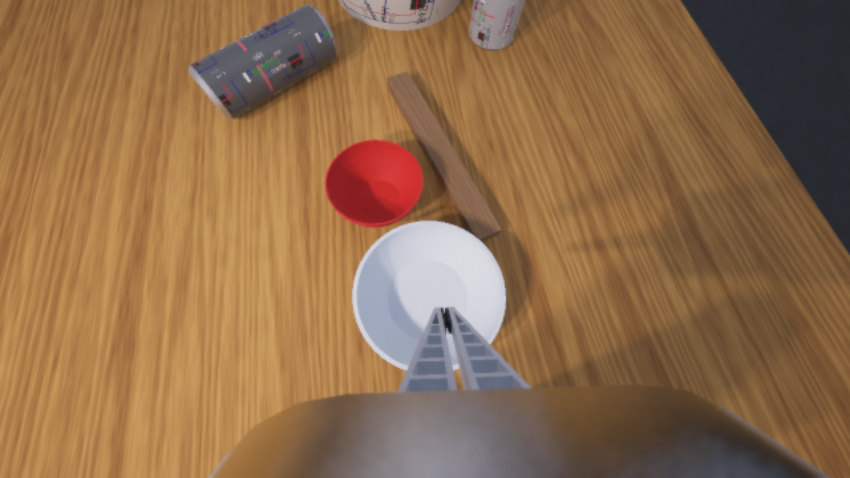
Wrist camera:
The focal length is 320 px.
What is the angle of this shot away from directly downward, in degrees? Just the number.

20

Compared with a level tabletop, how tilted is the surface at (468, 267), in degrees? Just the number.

45

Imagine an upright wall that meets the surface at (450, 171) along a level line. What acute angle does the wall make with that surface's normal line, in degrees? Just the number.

0

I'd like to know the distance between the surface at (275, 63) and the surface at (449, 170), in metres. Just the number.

0.194

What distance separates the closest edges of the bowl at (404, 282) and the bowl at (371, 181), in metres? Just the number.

0.005

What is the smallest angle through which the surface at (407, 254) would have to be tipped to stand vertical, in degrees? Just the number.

47

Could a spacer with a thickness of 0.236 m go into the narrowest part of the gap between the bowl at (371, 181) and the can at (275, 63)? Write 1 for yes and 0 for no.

0

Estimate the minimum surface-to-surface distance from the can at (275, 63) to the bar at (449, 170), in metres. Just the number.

0.060

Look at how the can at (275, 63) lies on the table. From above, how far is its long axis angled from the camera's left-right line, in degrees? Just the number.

42

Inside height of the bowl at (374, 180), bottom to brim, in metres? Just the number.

0.034

